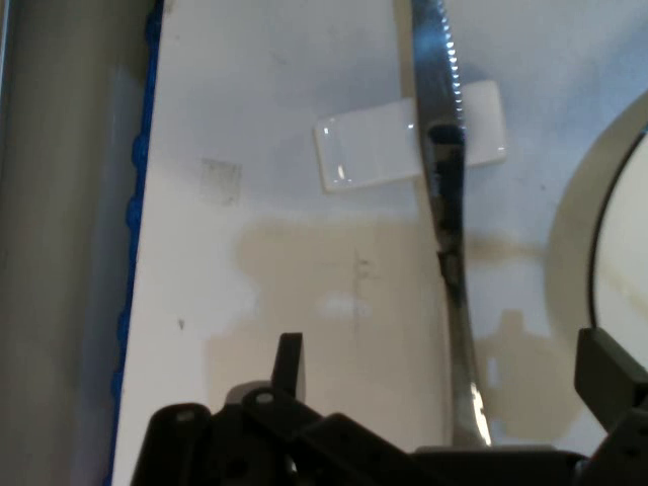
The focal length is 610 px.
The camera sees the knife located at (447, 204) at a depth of 0.25 metres.
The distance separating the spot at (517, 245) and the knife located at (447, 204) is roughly 0.03 metres.
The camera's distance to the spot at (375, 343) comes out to 0.27 metres.
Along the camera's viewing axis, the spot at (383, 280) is 0.27 metres out.
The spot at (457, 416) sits 0.26 metres from the camera.
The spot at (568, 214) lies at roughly 0.25 metres from the camera.
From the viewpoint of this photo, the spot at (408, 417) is 0.27 metres away.
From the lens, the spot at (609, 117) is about 0.24 metres away.
